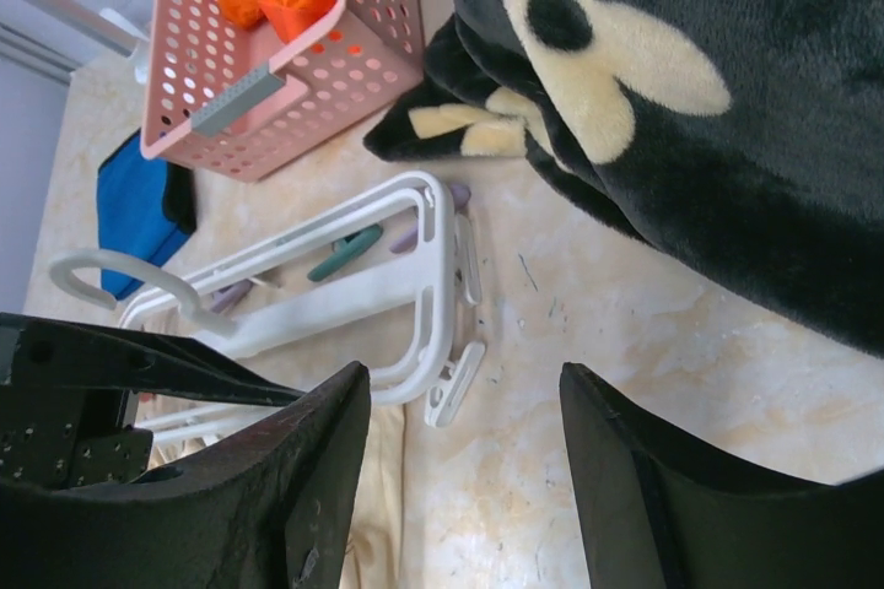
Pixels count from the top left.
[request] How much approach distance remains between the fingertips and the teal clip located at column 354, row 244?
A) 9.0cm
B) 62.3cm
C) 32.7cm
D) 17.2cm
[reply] D) 17.2cm
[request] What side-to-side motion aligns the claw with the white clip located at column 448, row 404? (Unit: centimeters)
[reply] 1.5cm left
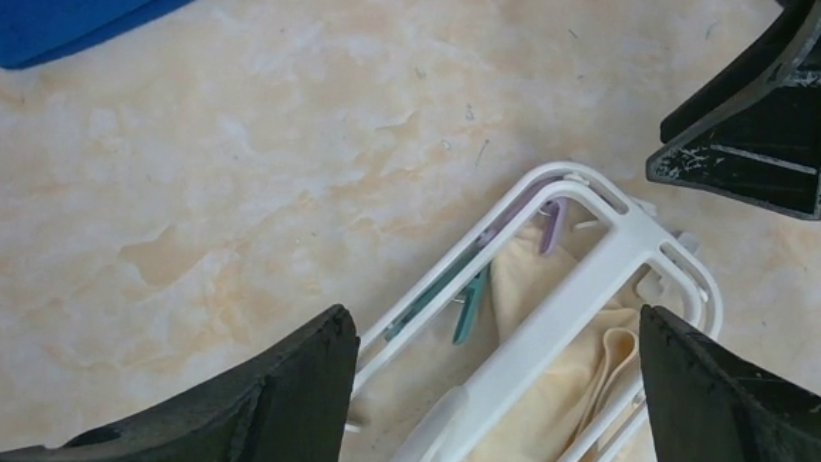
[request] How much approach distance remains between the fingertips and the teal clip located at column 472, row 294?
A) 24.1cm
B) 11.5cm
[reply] B) 11.5cm
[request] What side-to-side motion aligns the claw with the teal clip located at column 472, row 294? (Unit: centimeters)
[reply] 1.4cm left
